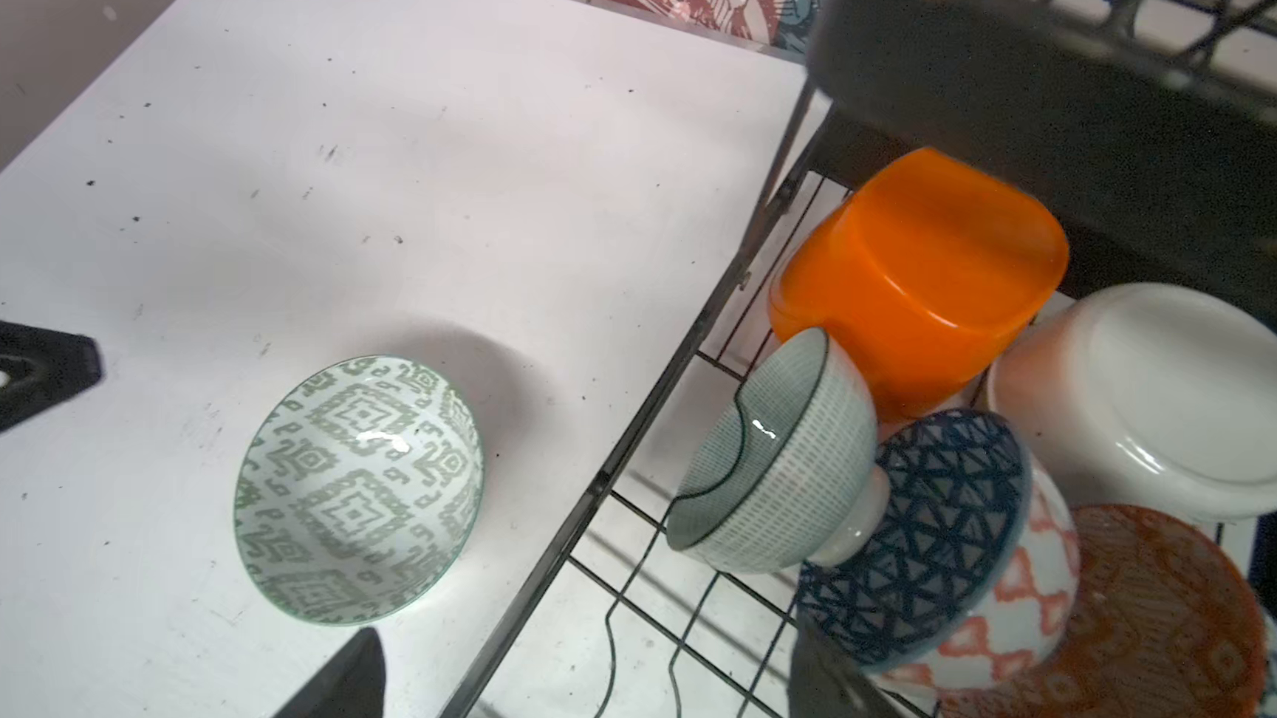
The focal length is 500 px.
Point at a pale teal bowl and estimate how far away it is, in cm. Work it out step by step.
Location: (774, 469)
Opposite edges: (729, 571), (862, 378)
Size in pixels = sqrt((862 - 729)^2 + (571 - 378)^2) = 234 px
Physical size ≈ 8.6 cm
Distance from the camera = focal length * physical size / size in pixels = 500 * 8.6 / 234 = 18.4 cm
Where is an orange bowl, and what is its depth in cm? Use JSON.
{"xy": [919, 277], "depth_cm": 21.1}
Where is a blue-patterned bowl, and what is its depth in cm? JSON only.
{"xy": [927, 538], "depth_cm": 19.9}
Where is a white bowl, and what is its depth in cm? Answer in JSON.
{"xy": [1173, 406], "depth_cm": 21.5}
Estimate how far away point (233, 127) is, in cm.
39.4
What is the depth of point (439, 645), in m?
0.260
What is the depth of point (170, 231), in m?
0.360
